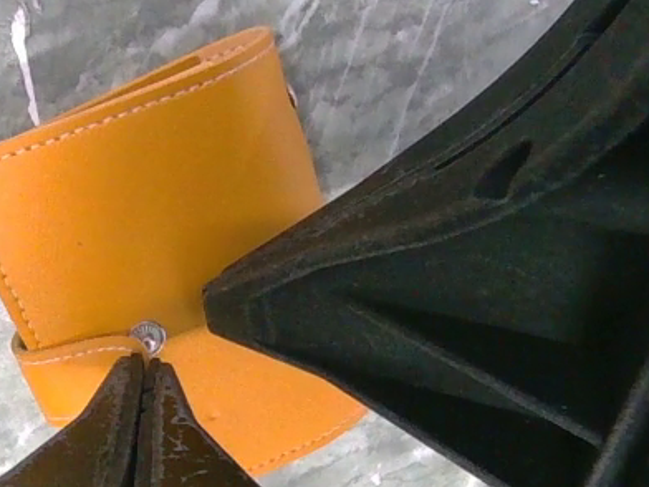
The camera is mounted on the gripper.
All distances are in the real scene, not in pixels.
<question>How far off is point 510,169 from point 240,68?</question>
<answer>approx. 0.066 metres</answer>
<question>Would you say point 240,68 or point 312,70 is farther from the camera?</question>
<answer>point 312,70</answer>
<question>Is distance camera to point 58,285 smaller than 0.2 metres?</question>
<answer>yes</answer>
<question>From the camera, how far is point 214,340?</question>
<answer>approx. 0.160 metres</answer>
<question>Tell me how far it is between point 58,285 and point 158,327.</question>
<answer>approx. 0.024 metres</answer>
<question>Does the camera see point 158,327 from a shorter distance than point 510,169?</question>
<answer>no</answer>
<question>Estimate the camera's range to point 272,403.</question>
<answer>approx. 0.172 metres</answer>
